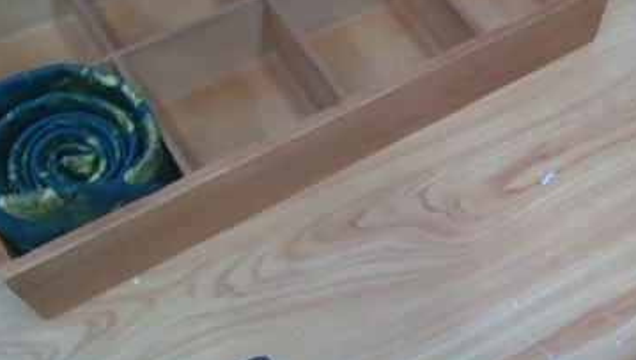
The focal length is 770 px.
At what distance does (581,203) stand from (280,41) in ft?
0.618

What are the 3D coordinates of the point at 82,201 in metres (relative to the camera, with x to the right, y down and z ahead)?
(-0.099, 0.011, 0.365)

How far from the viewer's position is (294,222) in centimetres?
41.7

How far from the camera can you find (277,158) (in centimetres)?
39.8

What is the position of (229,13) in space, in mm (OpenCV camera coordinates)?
(-43, -86, 435)

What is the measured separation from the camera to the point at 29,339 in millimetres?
396

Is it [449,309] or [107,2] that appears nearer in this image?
[449,309]

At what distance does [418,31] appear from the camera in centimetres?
47.4

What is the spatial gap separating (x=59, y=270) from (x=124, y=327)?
42 millimetres

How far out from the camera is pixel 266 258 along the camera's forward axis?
1.338ft

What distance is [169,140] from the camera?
0.391 meters

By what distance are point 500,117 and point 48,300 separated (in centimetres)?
25.2

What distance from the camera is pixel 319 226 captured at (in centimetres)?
41.5

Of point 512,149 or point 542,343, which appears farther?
point 512,149

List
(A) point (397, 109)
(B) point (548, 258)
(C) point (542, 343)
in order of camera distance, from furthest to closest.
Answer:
(A) point (397, 109), (B) point (548, 258), (C) point (542, 343)

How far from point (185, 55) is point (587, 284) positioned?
0.803ft

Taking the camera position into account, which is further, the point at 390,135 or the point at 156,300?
the point at 390,135

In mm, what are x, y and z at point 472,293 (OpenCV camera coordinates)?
(79, 58, 386)

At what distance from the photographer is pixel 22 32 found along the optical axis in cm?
48.9

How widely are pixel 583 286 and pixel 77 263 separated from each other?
0.244 m

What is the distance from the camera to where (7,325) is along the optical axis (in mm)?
401

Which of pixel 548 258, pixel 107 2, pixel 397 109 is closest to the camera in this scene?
pixel 548 258

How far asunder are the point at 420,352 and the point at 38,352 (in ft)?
0.589
